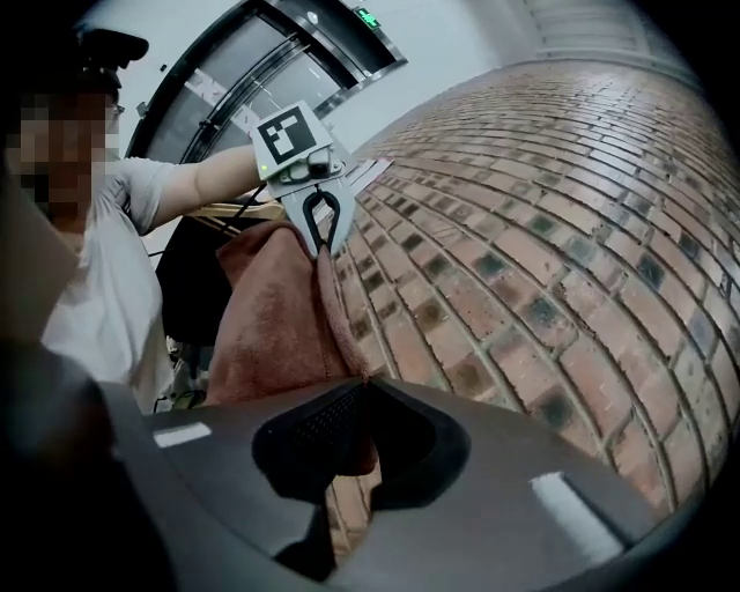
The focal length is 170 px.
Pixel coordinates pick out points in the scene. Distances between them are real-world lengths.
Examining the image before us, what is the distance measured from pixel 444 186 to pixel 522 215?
233mm

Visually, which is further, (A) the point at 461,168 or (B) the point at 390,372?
(A) the point at 461,168

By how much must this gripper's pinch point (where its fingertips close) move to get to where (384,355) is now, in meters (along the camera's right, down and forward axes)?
(0.033, 0.052, 0.175)

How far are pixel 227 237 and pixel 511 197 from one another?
703 mm

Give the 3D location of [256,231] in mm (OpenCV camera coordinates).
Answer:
(-144, -78, 195)

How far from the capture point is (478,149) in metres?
0.39

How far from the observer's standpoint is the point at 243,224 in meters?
0.43

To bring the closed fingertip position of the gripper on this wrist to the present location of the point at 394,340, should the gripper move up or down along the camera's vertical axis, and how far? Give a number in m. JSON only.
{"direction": "down", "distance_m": 0.027}

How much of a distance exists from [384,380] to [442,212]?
38.7 cm

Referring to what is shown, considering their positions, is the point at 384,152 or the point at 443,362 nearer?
the point at 443,362

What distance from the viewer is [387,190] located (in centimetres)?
59.3

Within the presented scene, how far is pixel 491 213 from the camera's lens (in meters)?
0.28

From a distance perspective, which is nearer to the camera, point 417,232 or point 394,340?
point 394,340

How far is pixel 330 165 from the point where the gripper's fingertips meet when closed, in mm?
221

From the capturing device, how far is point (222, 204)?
0.35m

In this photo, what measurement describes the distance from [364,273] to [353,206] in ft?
0.71

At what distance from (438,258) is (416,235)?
0.320ft

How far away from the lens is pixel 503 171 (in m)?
0.30

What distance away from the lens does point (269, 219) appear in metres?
0.43

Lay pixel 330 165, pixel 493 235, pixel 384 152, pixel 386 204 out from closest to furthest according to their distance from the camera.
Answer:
1. pixel 330 165
2. pixel 493 235
3. pixel 386 204
4. pixel 384 152

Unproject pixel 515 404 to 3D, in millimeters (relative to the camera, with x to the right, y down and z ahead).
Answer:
(164, 125, 141)

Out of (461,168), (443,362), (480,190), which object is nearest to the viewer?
(443,362)

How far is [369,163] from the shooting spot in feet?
3.18

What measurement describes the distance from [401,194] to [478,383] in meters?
0.54

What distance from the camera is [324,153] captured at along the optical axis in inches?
6.47

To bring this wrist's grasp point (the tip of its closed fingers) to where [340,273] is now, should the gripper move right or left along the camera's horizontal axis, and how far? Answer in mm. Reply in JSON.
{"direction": "left", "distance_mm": 74}

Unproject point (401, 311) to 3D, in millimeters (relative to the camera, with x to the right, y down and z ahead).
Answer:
(59, 34, 304)
